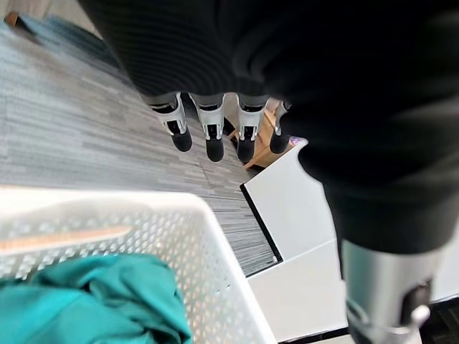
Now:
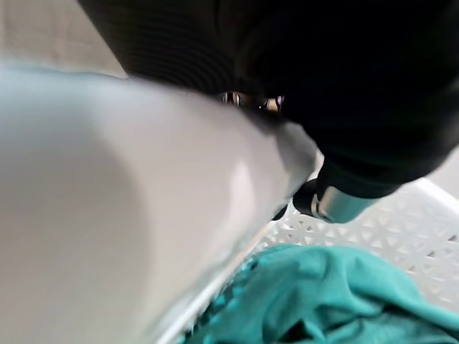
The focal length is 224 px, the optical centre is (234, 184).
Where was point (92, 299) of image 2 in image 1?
out of view
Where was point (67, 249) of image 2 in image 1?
out of view
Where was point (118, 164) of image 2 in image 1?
out of view
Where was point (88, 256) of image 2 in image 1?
out of view
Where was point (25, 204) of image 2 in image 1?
out of view
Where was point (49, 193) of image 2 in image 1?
out of view
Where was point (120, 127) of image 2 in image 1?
out of view
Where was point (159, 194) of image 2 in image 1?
out of view
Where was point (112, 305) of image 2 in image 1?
out of view
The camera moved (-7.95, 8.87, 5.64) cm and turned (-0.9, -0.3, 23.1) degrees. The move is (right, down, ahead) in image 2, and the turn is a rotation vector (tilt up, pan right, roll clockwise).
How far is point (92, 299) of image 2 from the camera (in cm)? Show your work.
Same point in image 1: out of view, so can't triangulate
Estimated depth ~ 4.4 cm
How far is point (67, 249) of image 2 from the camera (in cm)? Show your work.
Same point in image 1: out of view, so can't triangulate
Estimated depth ~ 4.1 cm
